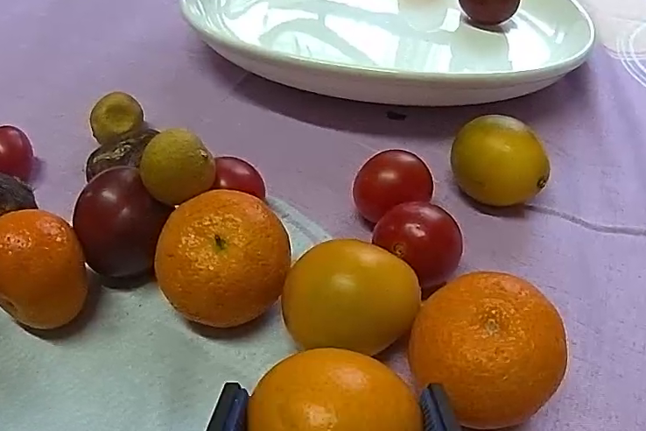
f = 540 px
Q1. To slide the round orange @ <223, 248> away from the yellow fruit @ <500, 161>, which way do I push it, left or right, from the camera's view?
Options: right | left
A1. left

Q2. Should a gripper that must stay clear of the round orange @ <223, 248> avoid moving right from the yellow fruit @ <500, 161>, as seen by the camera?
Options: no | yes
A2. no

